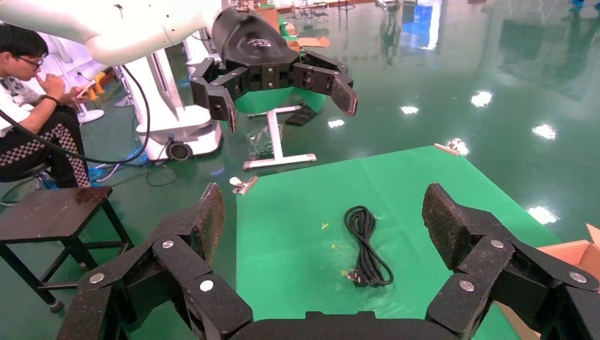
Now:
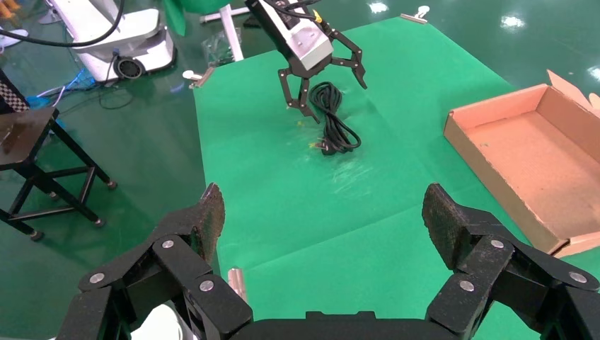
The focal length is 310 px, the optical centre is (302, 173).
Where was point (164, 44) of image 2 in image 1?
[213, 134]
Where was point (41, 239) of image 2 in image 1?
[58, 311]
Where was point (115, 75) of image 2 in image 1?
[166, 156]
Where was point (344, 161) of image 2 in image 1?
[376, 296]
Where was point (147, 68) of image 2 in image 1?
[194, 152]
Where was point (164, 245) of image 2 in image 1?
on the gripper
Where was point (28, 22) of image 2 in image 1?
[107, 104]
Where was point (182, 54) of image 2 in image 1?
[227, 143]
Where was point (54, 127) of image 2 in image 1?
[103, 204]
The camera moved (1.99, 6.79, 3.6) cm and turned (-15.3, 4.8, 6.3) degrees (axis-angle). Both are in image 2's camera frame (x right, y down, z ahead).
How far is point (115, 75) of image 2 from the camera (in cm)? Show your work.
Same point in image 1: (166, 156)
Lens distortion: small
With the camera's turn undone = (166, 156) rotated by (15.3, -4.8, -6.3) degrees = (120, 86)
Shift in y = 86 - 75 = 11 px
Pixels from centre = 86 - 173 = -87 px
Depth = (focal length · move down - pixels from centre · move ahead) / shift = (310 · 6.79 - (-87) · 3.6) / 11 = (2104.9 - (-313.2)) / 11 = 2418.1 / 11 = 219.8 cm
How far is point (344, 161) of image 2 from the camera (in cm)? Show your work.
Same point in image 1: (376, 296)
Lens distortion: small
With the camera's turn undone = (376, 296) rotated by (15.3, -4.8, -6.3) degrees = (353, 200)
Shift in y = 200 - 161 = 39 px
Pixels from centre = 200 - 173 = 27 px
Depth = (focal length · move down - pixels from centre · move ahead) / shift = (310 · 6.79 - 27 · 3.6) / 39 = (2104.9 - 97.2) / 39 = 2007.7 / 39 = 51.5 cm
